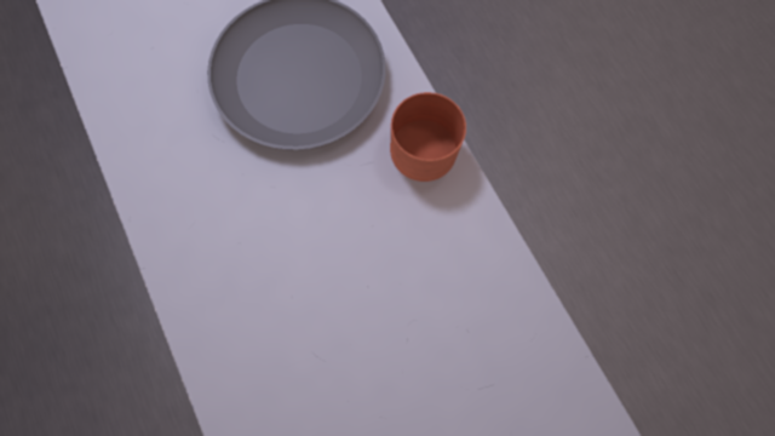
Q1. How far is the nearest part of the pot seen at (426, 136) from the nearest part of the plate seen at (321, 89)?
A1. 4.2 centimetres.

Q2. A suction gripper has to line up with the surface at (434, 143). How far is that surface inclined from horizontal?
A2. 0°.

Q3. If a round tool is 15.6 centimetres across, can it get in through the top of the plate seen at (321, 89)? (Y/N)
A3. Y.

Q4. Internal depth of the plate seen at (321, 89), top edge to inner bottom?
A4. 2.6 centimetres.

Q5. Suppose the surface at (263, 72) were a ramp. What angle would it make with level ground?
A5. 0°.

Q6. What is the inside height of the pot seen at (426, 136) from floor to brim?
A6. 7.8 centimetres.

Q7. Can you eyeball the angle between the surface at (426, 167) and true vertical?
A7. 1°.

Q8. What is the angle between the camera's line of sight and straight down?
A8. 17°.

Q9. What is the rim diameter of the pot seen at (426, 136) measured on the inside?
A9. 10.0 centimetres.

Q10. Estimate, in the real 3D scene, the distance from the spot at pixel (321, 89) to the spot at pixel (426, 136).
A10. 18.2 centimetres.

